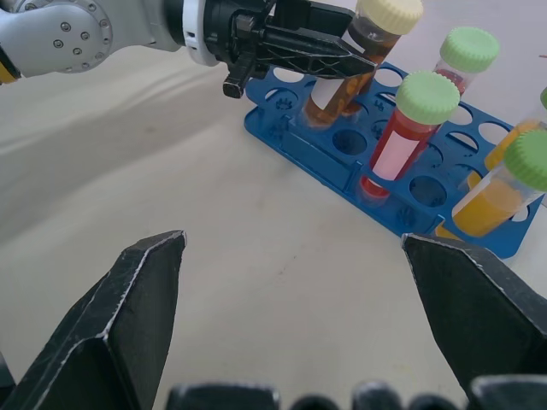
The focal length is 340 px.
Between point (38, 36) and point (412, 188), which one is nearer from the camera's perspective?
point (38, 36)

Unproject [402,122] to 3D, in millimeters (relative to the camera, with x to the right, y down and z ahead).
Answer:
(80, -49, 202)

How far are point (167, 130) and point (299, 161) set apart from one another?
0.13 metres

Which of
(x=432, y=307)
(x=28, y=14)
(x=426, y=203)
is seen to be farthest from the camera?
(x=426, y=203)

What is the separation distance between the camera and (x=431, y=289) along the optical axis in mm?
88

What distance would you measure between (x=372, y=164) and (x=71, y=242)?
0.767ft

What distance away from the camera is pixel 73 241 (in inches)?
9.99

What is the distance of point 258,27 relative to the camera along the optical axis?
209 mm

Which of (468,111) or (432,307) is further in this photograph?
(468,111)

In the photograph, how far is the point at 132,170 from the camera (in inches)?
11.52

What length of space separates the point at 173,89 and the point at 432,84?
25.2cm

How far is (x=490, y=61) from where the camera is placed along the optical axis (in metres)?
0.21

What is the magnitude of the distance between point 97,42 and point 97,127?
116 millimetres

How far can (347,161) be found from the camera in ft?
0.87

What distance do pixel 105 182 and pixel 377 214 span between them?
0.23 metres

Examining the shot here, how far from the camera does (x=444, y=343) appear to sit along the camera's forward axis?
81 mm

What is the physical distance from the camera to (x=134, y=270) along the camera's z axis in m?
0.07

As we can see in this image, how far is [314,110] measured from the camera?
269 mm

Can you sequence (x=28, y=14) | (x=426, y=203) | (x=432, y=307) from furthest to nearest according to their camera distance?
(x=426, y=203)
(x=28, y=14)
(x=432, y=307)

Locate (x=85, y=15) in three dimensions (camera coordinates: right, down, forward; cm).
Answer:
(-10.9, -11.2, 19.9)

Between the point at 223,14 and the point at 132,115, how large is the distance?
0.522 feet

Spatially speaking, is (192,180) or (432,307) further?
(192,180)

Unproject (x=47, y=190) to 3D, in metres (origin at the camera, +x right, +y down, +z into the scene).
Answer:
(-0.181, -0.011, 0.274)
